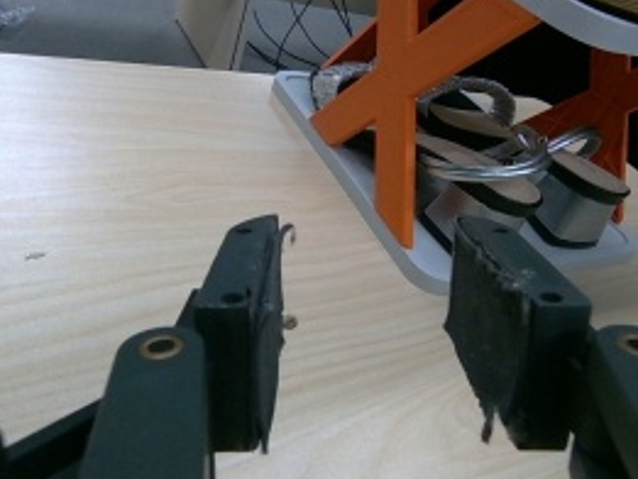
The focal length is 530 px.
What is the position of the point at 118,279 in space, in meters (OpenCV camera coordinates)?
(-0.095, 0.019, 0.254)

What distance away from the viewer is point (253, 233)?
9.9 centimetres

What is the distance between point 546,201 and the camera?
384 millimetres

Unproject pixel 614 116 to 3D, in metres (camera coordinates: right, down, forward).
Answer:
(0.254, -0.106, 0.448)

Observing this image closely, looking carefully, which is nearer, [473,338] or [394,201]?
[473,338]

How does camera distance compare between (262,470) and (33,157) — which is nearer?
(262,470)

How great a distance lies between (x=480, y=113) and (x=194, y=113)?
266 millimetres

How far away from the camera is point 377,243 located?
0.340 meters

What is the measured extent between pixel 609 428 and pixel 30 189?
292mm

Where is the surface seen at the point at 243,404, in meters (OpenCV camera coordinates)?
(-0.011, 0.024, 0.078)

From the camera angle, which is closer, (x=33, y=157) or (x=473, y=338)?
(x=473, y=338)

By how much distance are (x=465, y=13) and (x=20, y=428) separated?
0.270 m

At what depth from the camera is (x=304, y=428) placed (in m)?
0.226

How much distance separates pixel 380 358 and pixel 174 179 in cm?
16.3

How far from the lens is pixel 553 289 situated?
0.076 metres

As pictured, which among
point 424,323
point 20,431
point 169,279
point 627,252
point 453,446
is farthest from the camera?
point 627,252

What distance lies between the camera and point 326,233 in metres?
0.332

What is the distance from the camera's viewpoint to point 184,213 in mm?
304

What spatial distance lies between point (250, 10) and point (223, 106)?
1350 mm

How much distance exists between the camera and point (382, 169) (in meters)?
0.336

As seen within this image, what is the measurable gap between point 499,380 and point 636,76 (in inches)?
17.48

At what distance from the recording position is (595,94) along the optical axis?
0.458 metres

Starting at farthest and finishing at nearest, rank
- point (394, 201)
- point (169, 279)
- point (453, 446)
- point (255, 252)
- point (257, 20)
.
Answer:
point (257, 20), point (394, 201), point (169, 279), point (453, 446), point (255, 252)
